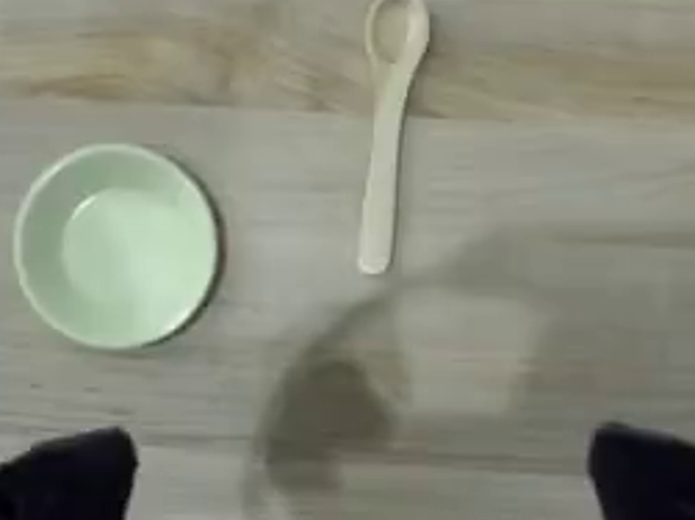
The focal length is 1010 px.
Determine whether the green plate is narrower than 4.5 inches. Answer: Yes
